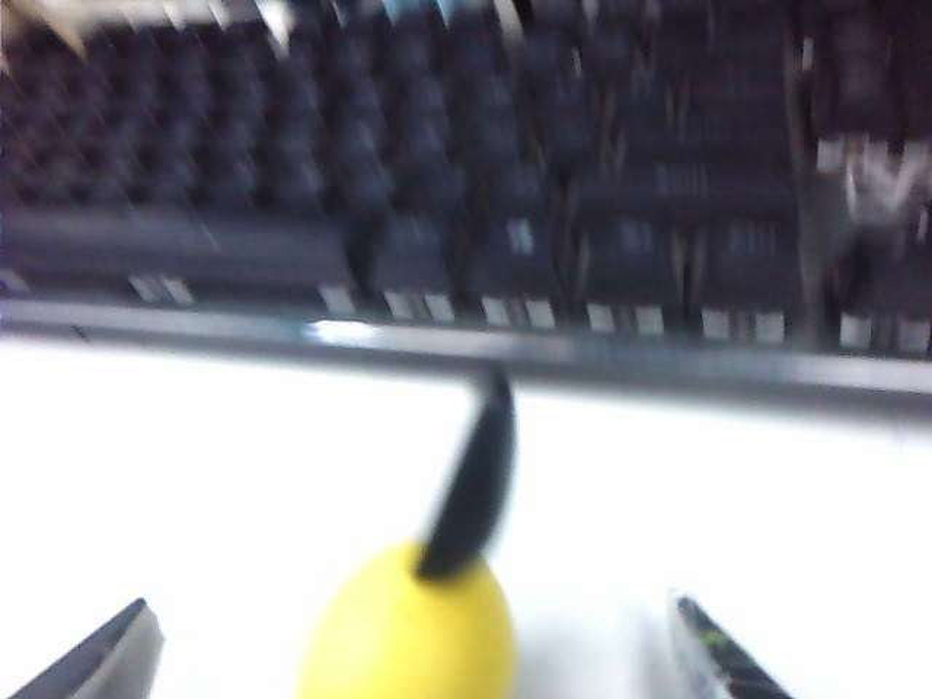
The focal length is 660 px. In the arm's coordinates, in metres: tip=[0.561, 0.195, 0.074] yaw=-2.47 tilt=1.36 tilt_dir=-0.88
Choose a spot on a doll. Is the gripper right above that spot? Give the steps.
Doll: pixel (411, 626)
Spot straight below the gripper: (412, 605)
Gap right in the image ≈ 0.003 m
Gap up in the image ≈ -0.010 m
Image right, in the arm's axes = (cos(yaw), sin(yaw)) = (cos(-2.47), sin(-2.47)) = (-0.783, -0.622)
Image up, in the arm's axes = (-sin(yaw), cos(yaw)) = (0.622, -0.783)
Move = gap right × image right + gap up × image up = 0.003 × (-0.783, -0.622) + (-0.010) × (0.622, -0.783) = (-0.009, 0.006) m
New position = tip + move = (0.561, 0.195) + (-0.009, 0.006) = (0.552, 0.201) m
Length of the move = √((-0.009)² + 0.006²) = 0.011 m
Lined up (within 0.02 m)? 0.011 < 0.02, so yes
